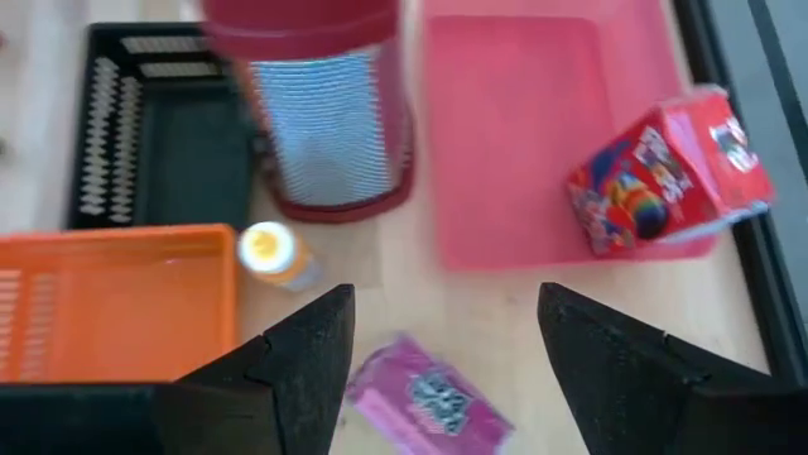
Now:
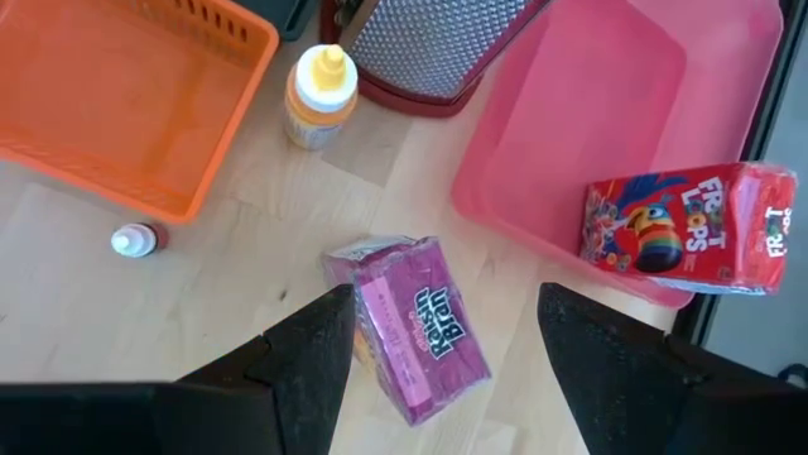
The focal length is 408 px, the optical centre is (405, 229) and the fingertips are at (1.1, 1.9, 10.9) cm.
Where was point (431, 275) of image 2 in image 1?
[418, 363]
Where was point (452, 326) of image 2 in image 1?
[458, 398]
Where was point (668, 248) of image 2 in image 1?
[653, 208]
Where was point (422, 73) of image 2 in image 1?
[354, 185]
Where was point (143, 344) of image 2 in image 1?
out of view
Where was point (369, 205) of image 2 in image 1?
[377, 307]
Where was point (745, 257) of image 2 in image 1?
[719, 184]
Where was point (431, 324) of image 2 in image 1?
[435, 406]
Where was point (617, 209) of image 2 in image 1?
[596, 192]
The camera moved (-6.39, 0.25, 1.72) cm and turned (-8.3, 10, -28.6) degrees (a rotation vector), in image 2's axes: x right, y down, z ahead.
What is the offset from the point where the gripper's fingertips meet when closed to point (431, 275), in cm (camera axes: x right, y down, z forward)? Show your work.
Same point in image 1: (418, 363)
Lens distortion: small
With the camera's turn undone = (418, 363) rotated by (8.3, -10, 28.6) degrees = (299, 277)
Shift in x = 299 - 431 = -132 px
Pixels from centre = 299 - 405 = -106 px
Depth = (focal length * move right - pixels from centre * move ahead) / shift = (408 * (-6.39) - (-106) * 1.72) / (-132) = (-2607.12 - (-182.32)) / (-132) = -2424.8 / (-132) = 18.4 cm
Right of the camera = (x - centre x) * depth / focal length = (431 - 405) * 18.4 / 408 = 1.2 cm
Down from the camera = (y - centre y) * depth / focal length = (275 - 229) * 18.4 / 408 = 2.1 cm
Offset = (right, down, depth) - fingertips = (1.2, 2.1, 18.4) - (1.1, 1.9, 10.9) = (0.1, 0.2, 7.5) cm
Is that point where the fingertips would close? no
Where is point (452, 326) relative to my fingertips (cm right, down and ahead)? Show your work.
Same point in image 1: (458, 398)
Lens distortion: small
With the camera's turn undone = (458, 398) rotated by (8.3, -10, 28.6) degrees = (319, 323)
Shift in x = 319 - 452 = -133 px
Pixels from centre = 319 - 405 = -86 px
Depth = (focal length * move right - pixels from centre * move ahead) / shift = (408 * (-6.39) - (-86) * 1.72) / (-133) = (-2607.12 - (-147.92)) / (-133) = -2459.2 / (-133) = 18.5 cm
Right of the camera = (x - centre x) * depth / focal length = (452 - 405) * 18.5 / 408 = 2.1 cm
Down from the camera = (y - centre y) * depth / focal length = (326 - 229) * 18.5 / 408 = 4.4 cm
Offset = (right, down, depth) - fingertips = (2.1, 4.4, 18.5) - (1.1, 1.9, 10.9) = (1.0, 2.5, 7.6) cm
Is that point where the fingertips would close? no
